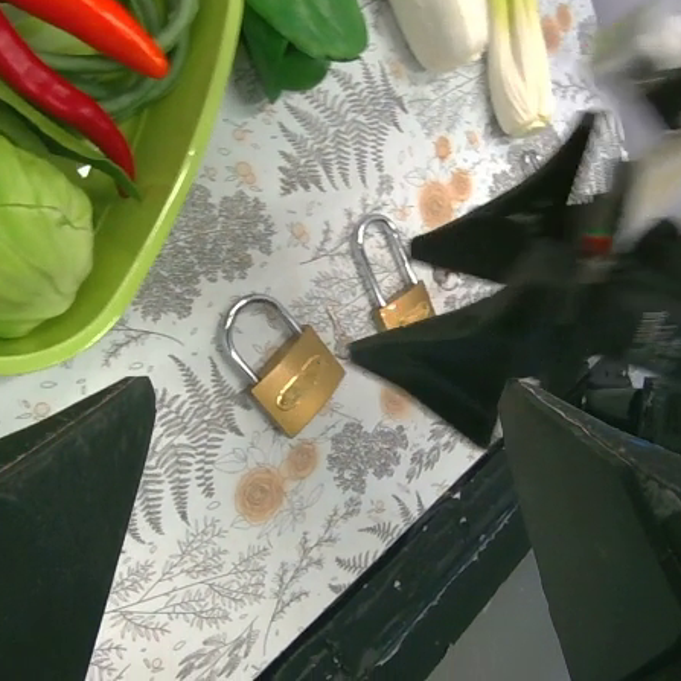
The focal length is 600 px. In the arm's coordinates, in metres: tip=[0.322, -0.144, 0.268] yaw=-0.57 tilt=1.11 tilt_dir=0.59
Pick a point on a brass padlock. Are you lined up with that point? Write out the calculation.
Brass padlock: at (299, 380)
Where the gripper would land, going straight down: (62, 378)
Gap right in the image ≈ 0.154 m
Gap up in the image ≈ -0.001 m
Image right, in the arm's axes = (cos(yaw), sin(yaw)) = (cos(-0.57), sin(-0.57)) = (0.842, -0.540)
Image up, in the arm's axes = (-sin(yaw), cos(yaw)) = (0.540, 0.842)
Move = gap right · image right + gap up · image up = 0.154 · (0.842, -0.540) + (-0.001) · (0.540, 0.842) = (0.129, -0.084) m
Target = tip + move = (0.322, -0.144) + (0.129, -0.084) = (0.451, -0.228) m
Length of the move = √(0.129² + (-0.084)²) = 0.154 m
Lined up (within 0.02 m)? 0.154 ≥ 0.02, so no
